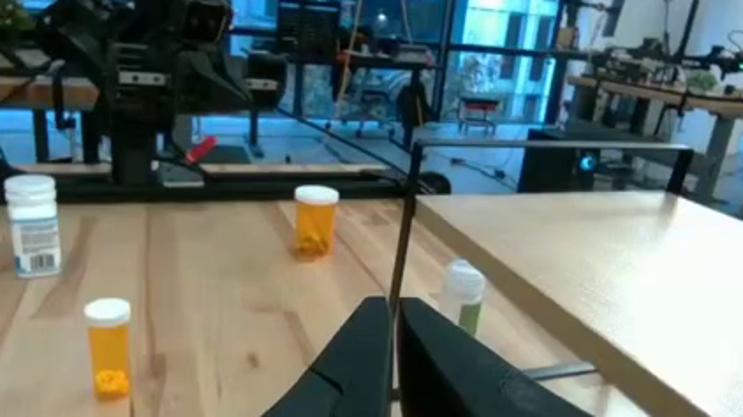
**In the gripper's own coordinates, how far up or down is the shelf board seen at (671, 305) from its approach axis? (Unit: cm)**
4.9 cm down

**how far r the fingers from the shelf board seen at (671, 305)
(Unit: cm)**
16.3 cm

